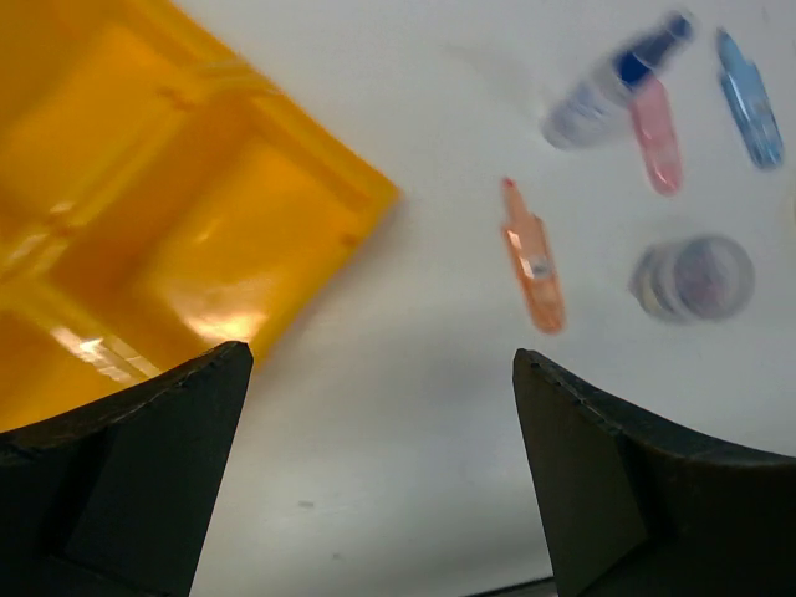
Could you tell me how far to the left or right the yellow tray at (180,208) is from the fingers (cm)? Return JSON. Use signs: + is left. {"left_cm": 13.7}
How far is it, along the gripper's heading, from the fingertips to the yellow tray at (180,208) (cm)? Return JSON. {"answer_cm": 16.6}
